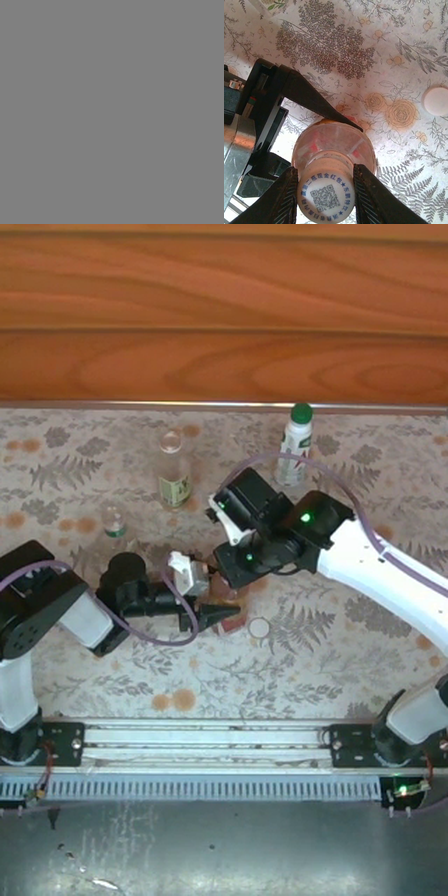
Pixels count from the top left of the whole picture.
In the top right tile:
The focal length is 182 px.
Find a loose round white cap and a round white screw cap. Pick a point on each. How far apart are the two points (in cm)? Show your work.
Loose round white cap: pixel (437, 100), depth ≈ 24.5 cm
Round white screw cap: pixel (325, 189), depth ≈ 8.8 cm
Difference in the image plane ≈ 16.6 cm
Depth difference = 24.5 − 8.8 = 15.7 cm
Straight-line distance = √(difference in the image plane² + depth difference²) = √(16.6² + 15.7²) = 22.8 cm
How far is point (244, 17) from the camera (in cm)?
28.8
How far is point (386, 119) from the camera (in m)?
0.266
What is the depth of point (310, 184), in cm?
8.8
